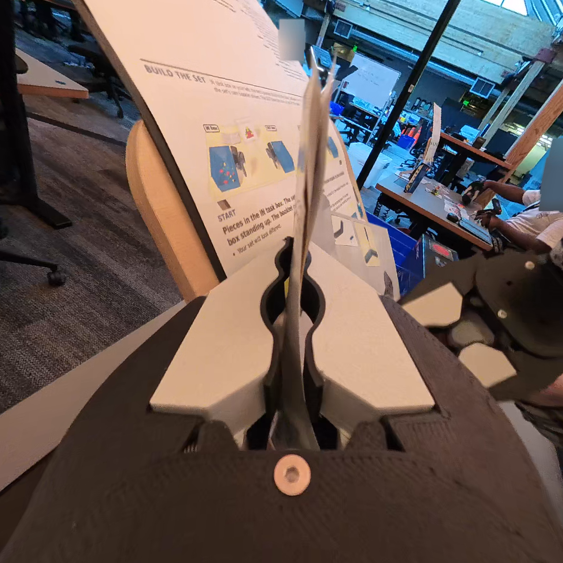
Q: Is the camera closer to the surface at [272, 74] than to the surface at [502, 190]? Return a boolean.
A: true
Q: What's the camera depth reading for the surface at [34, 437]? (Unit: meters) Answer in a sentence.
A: Measured from the camera, the surface at [34, 437] is 0.30 m away.
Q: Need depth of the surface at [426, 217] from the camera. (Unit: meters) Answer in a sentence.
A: The surface at [426, 217] is at a depth of 1.71 m.
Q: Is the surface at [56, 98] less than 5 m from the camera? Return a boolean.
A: true
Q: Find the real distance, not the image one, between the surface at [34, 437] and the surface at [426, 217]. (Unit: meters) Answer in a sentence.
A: The surface at [34, 437] and the surface at [426, 217] are 1.88 m apart.
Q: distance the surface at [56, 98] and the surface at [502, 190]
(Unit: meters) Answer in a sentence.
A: Measured in 3D, the distance from the surface at [56, 98] to the surface at [502, 190] is 3.88 m.
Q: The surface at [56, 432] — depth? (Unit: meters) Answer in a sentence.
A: From the viewpoint of this photo, the surface at [56, 432] is 0.31 m away.
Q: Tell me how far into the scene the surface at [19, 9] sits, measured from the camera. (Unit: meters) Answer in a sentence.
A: The surface at [19, 9] sits 4.10 m from the camera.
